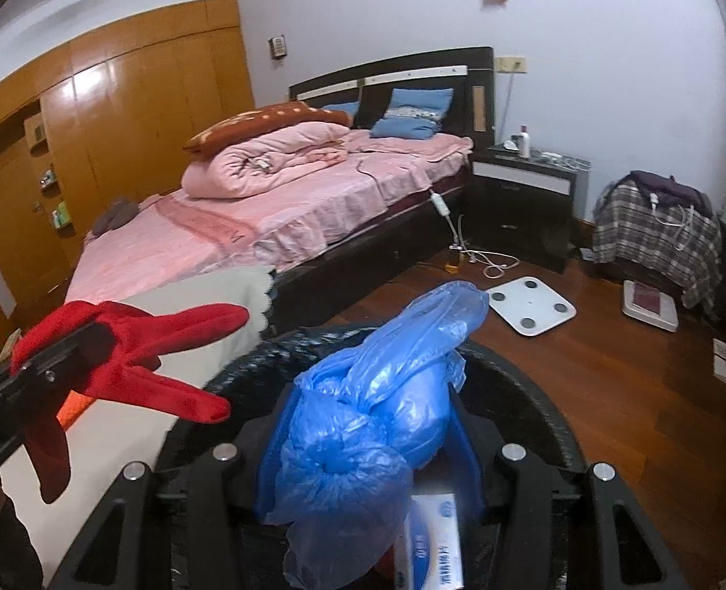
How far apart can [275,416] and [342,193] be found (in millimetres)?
1066

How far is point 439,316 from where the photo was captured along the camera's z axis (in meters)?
0.12

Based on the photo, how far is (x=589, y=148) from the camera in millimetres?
1115

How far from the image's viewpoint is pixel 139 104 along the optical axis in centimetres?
214.9

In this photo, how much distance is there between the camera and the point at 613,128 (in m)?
0.97

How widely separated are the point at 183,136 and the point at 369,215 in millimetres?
2733

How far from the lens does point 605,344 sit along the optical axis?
850mm

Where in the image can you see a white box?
(429, 541)

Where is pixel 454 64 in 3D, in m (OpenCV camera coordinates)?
(0.488, -1.270, 1.366)

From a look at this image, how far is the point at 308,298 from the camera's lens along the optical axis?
1091 millimetres

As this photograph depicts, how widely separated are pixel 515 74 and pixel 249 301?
5.343 ft

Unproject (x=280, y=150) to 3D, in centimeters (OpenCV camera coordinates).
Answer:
(-34.3, -60.3, 120.3)

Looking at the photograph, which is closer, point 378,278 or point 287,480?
point 287,480

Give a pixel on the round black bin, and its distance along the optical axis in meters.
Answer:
(547, 408), 0.215 meters

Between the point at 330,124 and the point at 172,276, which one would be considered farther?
the point at 330,124

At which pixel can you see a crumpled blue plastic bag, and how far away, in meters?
(369,415), 0.096 meters

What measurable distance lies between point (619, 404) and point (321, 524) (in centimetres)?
97.4

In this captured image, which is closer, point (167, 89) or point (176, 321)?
point (176, 321)

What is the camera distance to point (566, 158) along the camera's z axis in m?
1.14

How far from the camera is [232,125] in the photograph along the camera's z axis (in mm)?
1051
